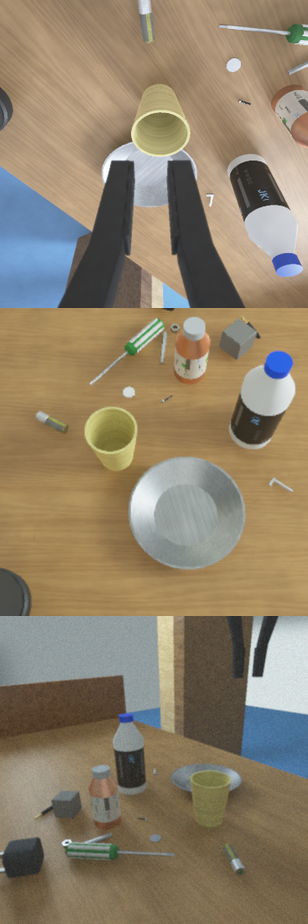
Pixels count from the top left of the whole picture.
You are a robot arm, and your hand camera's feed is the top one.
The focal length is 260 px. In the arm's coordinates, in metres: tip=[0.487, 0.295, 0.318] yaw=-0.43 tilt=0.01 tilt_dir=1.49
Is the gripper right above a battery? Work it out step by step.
Battery: pixel (146, 18)
Going straight down, the gripper lands at: (151, 13)
Offset right in the picture ≈ -0.006 m
Offset up in the picture ≈ -0.004 m
Picture right, in the arm's axes = (cos(yaw), sin(yaw)) = (cos(-0.43), sin(-0.43)) = (0.909, -0.417)
Picture up, in the arm's axes = (-sin(yaw), cos(yaw)) = (0.417, 0.909)
Move = offset right × picture right + offset up × picture up = -0.006 × (0.909, -0.417) + (-0.004) × (0.417, 0.909) = (-0.007, -0.001) m
Target = tip + move = (0.487, 0.295) + (-0.007, -0.001) = (0.480, 0.294) m
Distance to move = √((-0.007)² + (-0.001)²) = 0.007 m
Lined up (within 0.02 m)? 0.007 < 0.02, so yes
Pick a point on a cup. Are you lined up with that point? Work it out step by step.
Cup: pixel (159, 125)
Going straight down, the gripper lands at: (151, 13)
Offset right in the picture ≈ 0.012 m
Offset up in the picture ≈ -0.141 m
Picture right, in the arm's axes = (cos(yaw), sin(yaw)) = (cos(-0.43), sin(-0.43)) = (0.909, -0.417)
Picture up, in the arm's axes = (-sin(yaw), cos(yaw)) = (0.417, 0.909)
Move = offset right × picture right + offset up × picture up = 0.012 × (0.909, -0.417) + (-0.141) × (0.417, 0.909) = (-0.048, -0.133) m
Target = tip + move = (0.487, 0.295) + (-0.048, -0.133) = (0.439, 0.162) m
Distance to move = √((-0.048)² + (-0.133)²) = 0.141 m
Lined up (within 0.02 m)? 0.141 ≥ 0.02, so no
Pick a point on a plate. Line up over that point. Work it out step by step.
Plate: pixel (147, 174)
Going straight down, the gripper lands at: (151, 13)
Offset right in the picture ≈ -0.007 m
Offset up in the picture ≈ -0.262 m
Picture right, in the arm's axes = (cos(yaw), sin(yaw)) = (cos(-0.43), sin(-0.43)) = (0.909, -0.417)
Picture up, in the arm's axes = (-sin(yaw), cos(yaw)) = (0.417, 0.909)
Move = offset right × picture right + offset up × picture up = -0.007 × (0.909, -0.417) + (-0.262) × (0.417, 0.909) = (-0.116, -0.235) m
Target = tip + move = (0.487, 0.295) + (-0.116, -0.235) = (0.371, 0.060) m
Distance to move = √((-0.116)² + (-0.235)²) = 0.262 m
Lined up before the move (within 0.02 m)? 0.262 ≥ 0.02, so no
